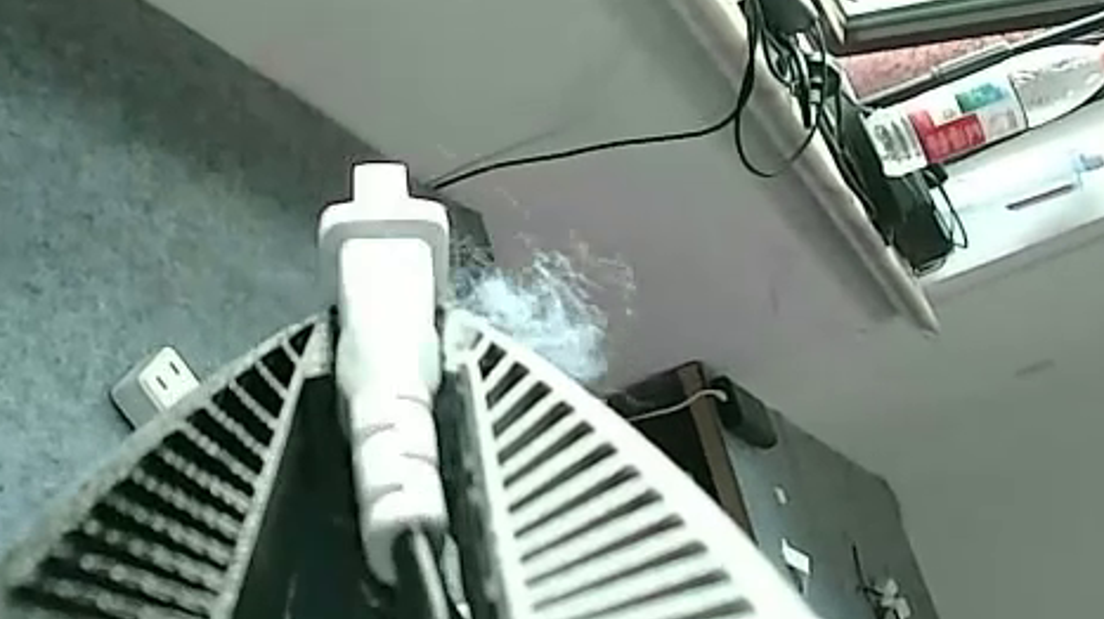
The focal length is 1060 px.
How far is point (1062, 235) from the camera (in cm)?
109.1
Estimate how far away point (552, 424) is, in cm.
10.9
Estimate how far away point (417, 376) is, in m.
0.122
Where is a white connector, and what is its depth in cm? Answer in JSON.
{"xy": [384, 239], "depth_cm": 14.0}
